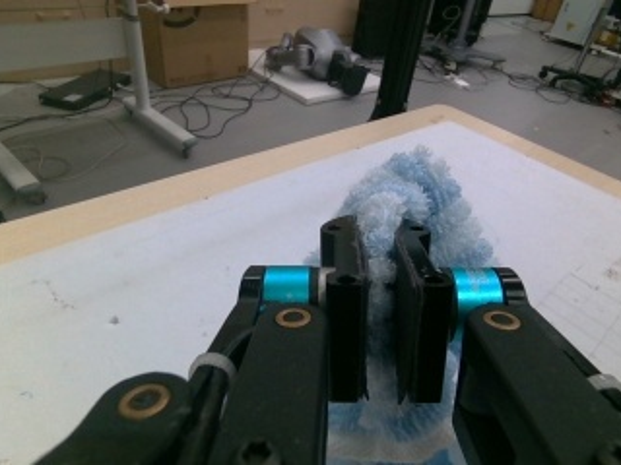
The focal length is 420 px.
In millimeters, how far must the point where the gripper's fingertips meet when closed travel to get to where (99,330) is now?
222

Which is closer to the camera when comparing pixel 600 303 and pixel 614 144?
pixel 600 303

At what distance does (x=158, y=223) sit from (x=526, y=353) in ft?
1.108

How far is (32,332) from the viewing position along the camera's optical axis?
26.4 centimetres

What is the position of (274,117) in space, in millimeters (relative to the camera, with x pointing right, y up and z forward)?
(-181, 589, 2161)

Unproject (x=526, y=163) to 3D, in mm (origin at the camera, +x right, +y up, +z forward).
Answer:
(277, 88, 526)

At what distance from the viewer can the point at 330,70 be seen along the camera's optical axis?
2435mm

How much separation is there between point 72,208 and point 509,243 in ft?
1.316

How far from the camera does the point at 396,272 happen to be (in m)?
0.095

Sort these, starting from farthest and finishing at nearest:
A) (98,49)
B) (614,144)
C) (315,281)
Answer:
(614,144) > (98,49) > (315,281)

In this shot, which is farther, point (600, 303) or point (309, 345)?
point (600, 303)

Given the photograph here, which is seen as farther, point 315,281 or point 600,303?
point 600,303

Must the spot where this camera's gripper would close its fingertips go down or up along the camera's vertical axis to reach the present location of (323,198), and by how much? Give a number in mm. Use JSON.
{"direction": "up", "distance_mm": 41}

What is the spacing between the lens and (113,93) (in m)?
2.127

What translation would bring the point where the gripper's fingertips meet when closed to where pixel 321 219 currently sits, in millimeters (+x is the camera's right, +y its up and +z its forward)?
(-5, 19, 271)

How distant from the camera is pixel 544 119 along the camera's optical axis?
8.488ft

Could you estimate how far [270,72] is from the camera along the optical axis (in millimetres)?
2565

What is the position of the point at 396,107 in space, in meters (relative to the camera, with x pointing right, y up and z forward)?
(0.319, 0.461, 1.538)

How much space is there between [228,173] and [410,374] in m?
0.395

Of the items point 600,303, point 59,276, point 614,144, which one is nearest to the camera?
point 59,276

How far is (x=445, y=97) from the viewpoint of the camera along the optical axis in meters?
2.686

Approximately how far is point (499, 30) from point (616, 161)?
297.3 cm

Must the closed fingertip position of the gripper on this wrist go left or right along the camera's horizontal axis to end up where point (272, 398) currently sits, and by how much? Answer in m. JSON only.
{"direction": "left", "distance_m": 0.020}

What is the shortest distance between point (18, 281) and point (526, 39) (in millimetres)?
5168

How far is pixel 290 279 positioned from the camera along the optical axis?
8.7cm

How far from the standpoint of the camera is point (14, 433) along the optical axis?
0.217 meters

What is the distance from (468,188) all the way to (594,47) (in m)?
4.410
